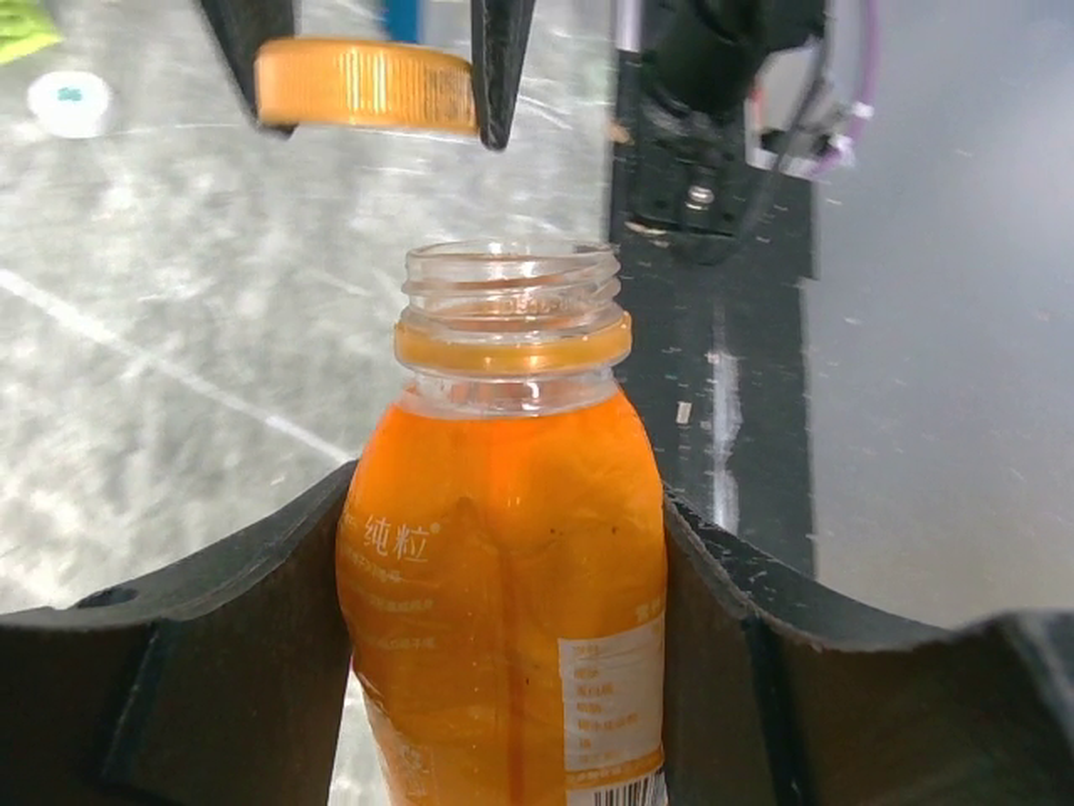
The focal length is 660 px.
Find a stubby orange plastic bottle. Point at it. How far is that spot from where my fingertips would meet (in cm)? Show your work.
Where the fingertips would meet: at (508, 485), depth ≈ 14.9 cm
Stubby orange plastic bottle: at (504, 554), depth ≈ 9.7 cm
Ahead = object depth − fingertip depth = 9.7 − 14.9 = -5.2 cm
Right of the fingertips ≈ 0.1 cm
Down from the fingertips ≈ 0.4 cm
Total distance = √(ahead² + right² + down²) = √((-5.2)² + 0.1² + 0.4²) = 5.2 cm
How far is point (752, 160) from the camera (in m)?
0.389
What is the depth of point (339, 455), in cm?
30.7
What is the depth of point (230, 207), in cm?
32.8
